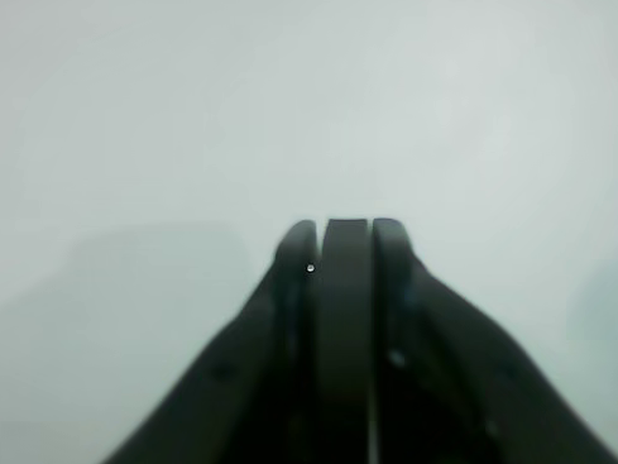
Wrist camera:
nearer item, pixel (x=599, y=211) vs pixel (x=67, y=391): pixel (x=599, y=211)
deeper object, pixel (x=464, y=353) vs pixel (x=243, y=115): pixel (x=243, y=115)
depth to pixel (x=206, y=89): 6.4 inches
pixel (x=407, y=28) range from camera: 6.1 inches
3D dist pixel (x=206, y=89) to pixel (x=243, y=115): 0.4 inches
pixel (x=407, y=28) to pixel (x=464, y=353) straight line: 3.7 inches
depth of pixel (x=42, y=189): 6.7 inches
